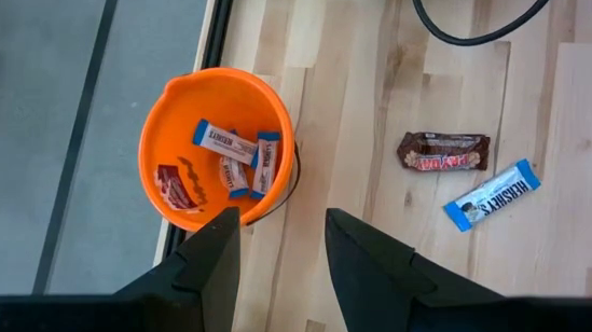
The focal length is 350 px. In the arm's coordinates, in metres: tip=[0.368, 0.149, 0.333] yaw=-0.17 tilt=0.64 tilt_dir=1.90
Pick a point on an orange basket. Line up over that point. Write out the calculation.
Orange basket: pixel (221, 95)
Spot straight below the gripper: (355, 232)
Error right in the image ~ -0.132 m
Error up in the image ~ 0.152 m
Image right, in the arm's axes = (cos(yaw), sin(yaw)) = (cos(-0.17), sin(-0.17)) = (0.986, -0.169)
Image up, in the arm's axes = (-sin(yaw), cos(yaw)) = (0.169, 0.986)
Move = error right * image right + error up * image up = -0.132 * (0.986, -0.169) + 0.152 * (0.169, 0.986) = (-0.104, 0.172) m
Goal = tip + move = (0.368, 0.149) + (-0.104, 0.172) = (0.264, 0.321) m
Length of the move = sqrt((-0.104)**2 + 0.172**2) = 0.201 m
Lined up before the move (within 0.02 m)? 0.201 >= 0.02, so no
